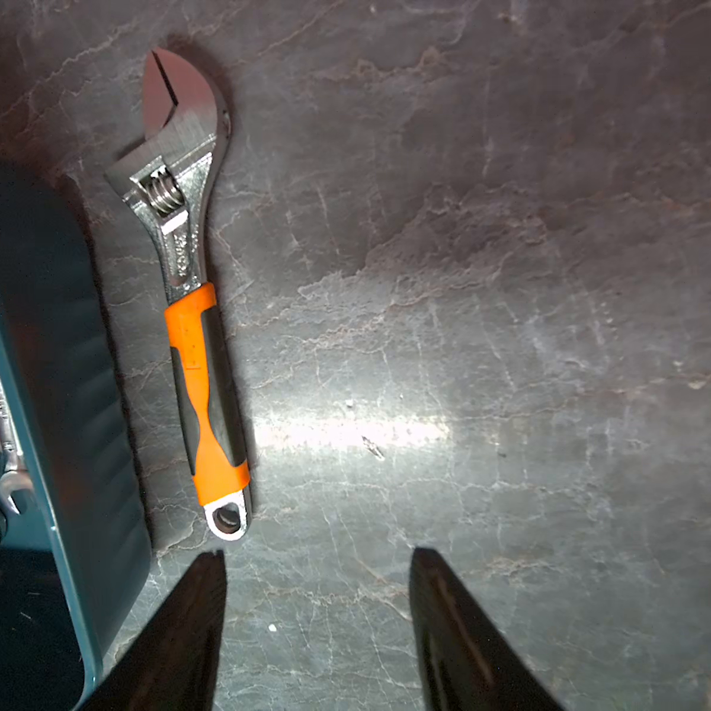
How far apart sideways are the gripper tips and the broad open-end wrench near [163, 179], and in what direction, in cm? 6.2 cm to the left.
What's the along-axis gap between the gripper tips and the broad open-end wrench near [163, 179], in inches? 4.3 in.
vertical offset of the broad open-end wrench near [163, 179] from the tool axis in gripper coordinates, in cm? 7.3 cm up.
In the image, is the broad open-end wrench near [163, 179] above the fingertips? Yes.
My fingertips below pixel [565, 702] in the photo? No.
